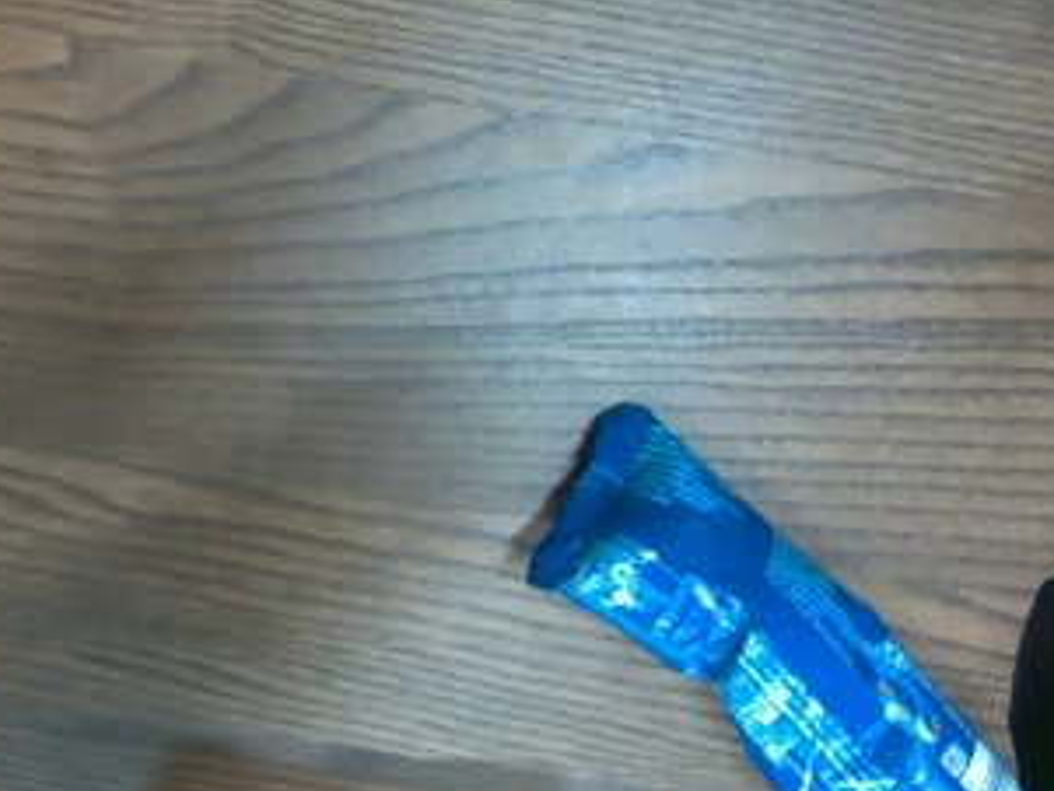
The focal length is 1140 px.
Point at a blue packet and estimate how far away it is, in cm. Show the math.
Pixel: (660, 551)
Edge pixels: (740, 727), (855, 600)
Size in pixels = sqrt((855 - 740)^2 + (727 - 600)^2) = 171 px
True size: about 4.8 cm
Distance = focal length * true size / size in pixels = 1140 * 4.8 / 171 = 32.0 cm
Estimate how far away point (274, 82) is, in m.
0.34
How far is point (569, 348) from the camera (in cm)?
34.3
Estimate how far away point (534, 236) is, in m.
0.34
